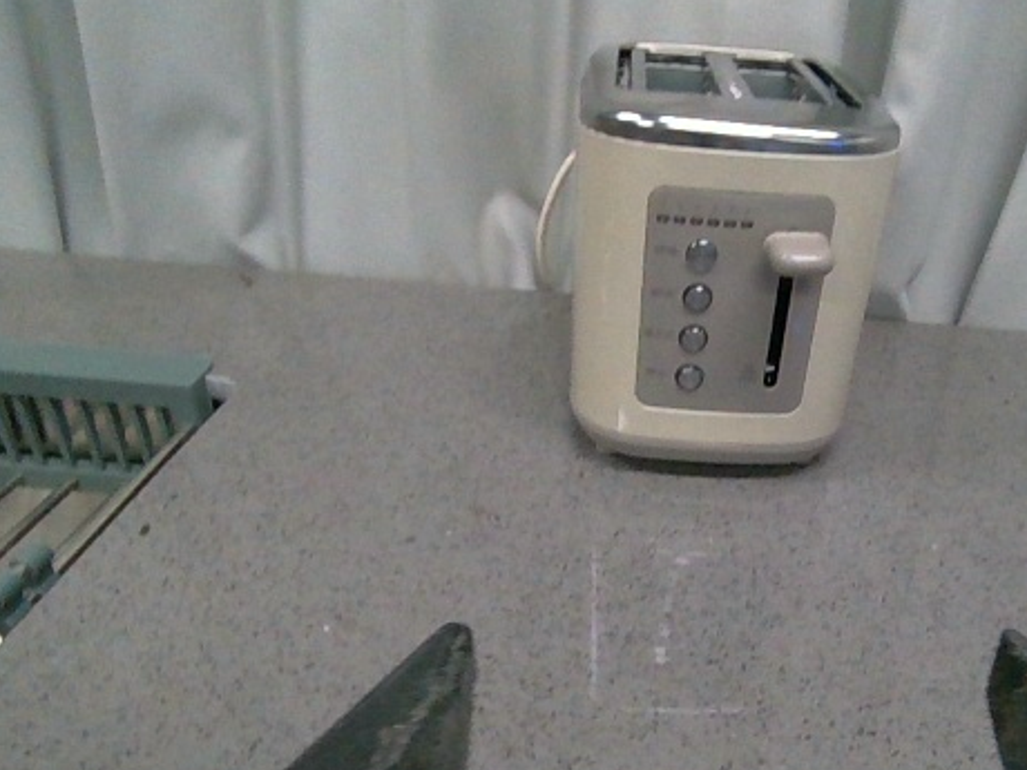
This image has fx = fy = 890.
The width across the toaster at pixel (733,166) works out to 0.144 m.
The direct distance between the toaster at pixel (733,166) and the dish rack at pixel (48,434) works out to 0.498 m.
